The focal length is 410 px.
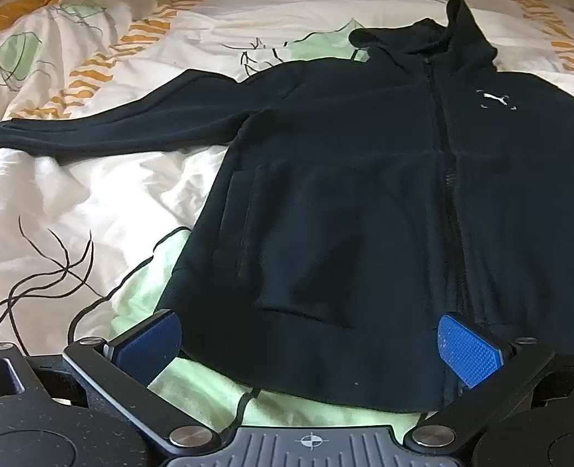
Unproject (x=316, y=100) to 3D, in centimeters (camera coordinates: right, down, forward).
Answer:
(3.3, -15.3, 45.5)

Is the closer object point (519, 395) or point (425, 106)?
point (519, 395)

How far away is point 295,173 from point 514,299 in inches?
8.49

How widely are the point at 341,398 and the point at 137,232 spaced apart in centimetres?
20.9

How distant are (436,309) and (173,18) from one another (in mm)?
787

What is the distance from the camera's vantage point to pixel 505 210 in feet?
1.007

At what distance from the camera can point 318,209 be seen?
326 millimetres

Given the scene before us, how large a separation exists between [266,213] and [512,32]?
650mm

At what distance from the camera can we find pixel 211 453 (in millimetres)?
61

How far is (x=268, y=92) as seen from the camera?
1.565 ft

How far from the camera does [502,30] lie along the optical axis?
63.4cm

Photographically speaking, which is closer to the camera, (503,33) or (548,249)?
(548,249)

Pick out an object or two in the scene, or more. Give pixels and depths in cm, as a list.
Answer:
- small white logo [500, 99]: 44.3 cm
- quilt [56, 184]: 36.5 cm
- black zip hoodie [371, 196]: 33.9 cm

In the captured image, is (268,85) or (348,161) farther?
(268,85)

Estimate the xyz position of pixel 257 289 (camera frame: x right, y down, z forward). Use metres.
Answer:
(-0.020, 0.037, 0.271)

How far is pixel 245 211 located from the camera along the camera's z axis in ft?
1.075

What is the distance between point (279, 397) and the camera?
0.723ft

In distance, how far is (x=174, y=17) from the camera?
75.7cm
